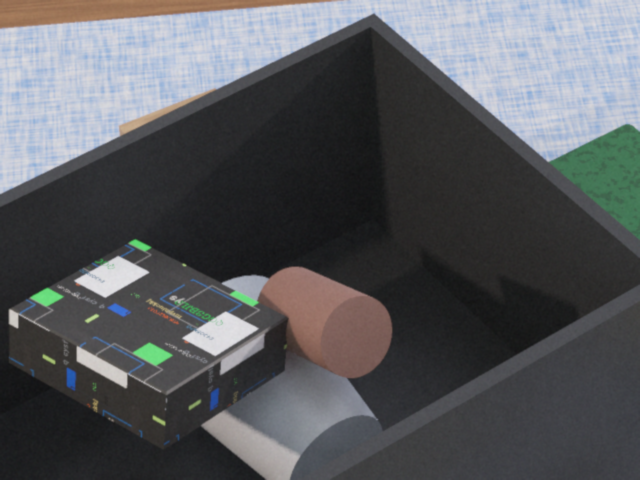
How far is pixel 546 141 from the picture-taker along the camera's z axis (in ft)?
3.804

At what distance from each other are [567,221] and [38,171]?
0.300 metres

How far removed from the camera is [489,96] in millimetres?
1183

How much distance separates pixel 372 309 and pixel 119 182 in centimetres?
13.1

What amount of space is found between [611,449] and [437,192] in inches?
5.84

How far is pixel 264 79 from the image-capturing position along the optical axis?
1.015m

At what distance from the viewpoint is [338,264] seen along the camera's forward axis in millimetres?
1099

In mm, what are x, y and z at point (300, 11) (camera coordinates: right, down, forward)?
(-10, -118, 1233)

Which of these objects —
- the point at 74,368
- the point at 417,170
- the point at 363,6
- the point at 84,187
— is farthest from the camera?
the point at 363,6

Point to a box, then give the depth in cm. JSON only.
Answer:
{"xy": [148, 342], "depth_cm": 92.4}

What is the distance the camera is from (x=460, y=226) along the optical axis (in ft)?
3.442

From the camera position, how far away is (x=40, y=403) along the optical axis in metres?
1.044

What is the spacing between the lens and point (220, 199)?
3.425 ft

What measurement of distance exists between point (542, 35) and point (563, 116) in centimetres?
6.2

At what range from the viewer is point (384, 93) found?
1.054 metres

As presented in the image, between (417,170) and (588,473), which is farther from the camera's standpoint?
(417,170)

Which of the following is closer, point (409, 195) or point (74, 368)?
point (74, 368)

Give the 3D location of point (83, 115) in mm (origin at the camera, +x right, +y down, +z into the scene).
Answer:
(-117, -61, 1180)
